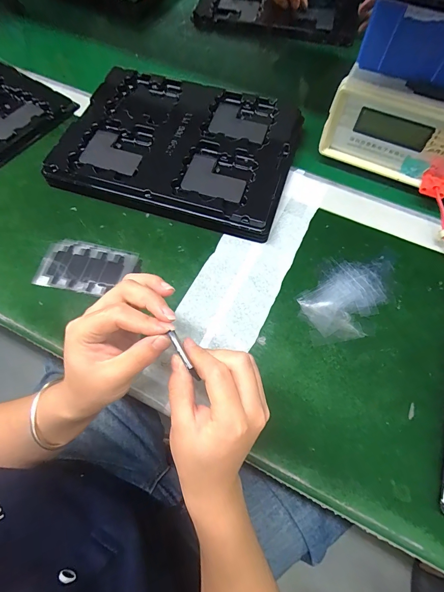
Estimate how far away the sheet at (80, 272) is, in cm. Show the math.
Opposite edges: (45, 253), (139, 271)
Actual span ≈ 11.0 cm
Span in pixels = √((139 - 45)² + (271 - 253)²) = 96 px
Focal length ≈ 300 px
Distance = focal length × actual span / span in pixels = 300 × 11.0 / 96 = 34.4 cm
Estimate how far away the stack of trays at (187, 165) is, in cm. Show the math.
Opposite edges: (64, 131), (282, 190)
Actual span ≈ 30.9 cm
Span in pixels = √((282 - 64)² + (190 - 131)²) = 226 px
Distance = focal length × actual span / span in pixels = 300 × 30.9 / 226 = 41.0 cm
